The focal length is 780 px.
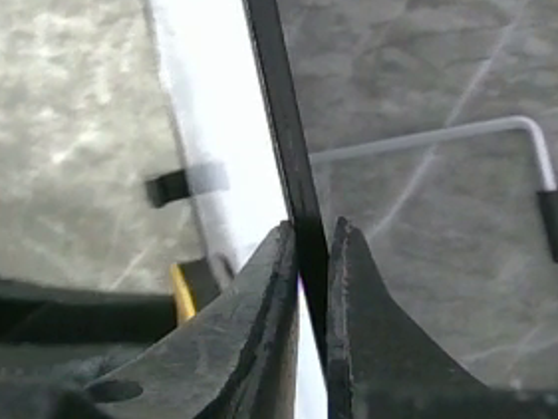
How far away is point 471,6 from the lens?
27.8 centimetres

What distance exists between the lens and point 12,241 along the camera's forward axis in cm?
46.0

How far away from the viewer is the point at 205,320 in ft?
0.324

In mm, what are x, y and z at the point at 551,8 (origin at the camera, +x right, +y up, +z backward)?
(95, 70, -263)

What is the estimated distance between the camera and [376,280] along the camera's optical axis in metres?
0.112

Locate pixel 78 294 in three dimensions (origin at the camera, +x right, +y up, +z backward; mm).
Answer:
(-68, -28, -274)

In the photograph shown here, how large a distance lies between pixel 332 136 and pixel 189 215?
3.62 inches

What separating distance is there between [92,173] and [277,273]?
0.310 m

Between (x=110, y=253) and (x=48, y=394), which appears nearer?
(x=48, y=394)

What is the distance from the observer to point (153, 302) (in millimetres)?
276

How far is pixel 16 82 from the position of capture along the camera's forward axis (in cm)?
42.6

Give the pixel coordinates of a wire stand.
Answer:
(551, 197)

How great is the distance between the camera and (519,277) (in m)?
0.294

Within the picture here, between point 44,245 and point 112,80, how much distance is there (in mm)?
112

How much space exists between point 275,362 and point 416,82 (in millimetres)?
222

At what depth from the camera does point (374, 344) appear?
0.089 meters

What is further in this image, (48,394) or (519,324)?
(519,324)

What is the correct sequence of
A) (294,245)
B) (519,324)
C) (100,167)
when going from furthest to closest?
(100,167)
(519,324)
(294,245)
